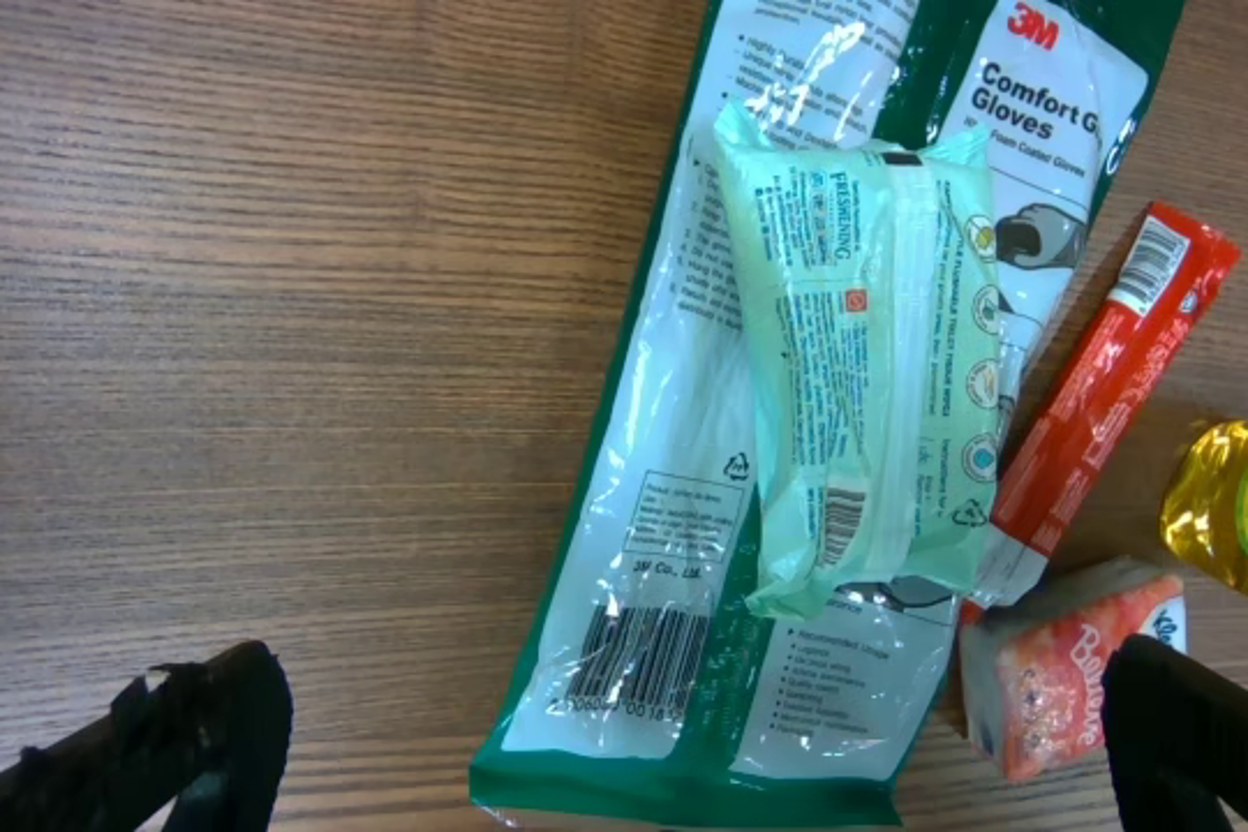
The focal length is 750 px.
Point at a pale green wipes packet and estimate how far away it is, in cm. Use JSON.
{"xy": [858, 223], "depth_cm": 17.8}
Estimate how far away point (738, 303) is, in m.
0.197
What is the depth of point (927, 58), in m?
0.205
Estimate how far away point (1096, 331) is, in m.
0.244
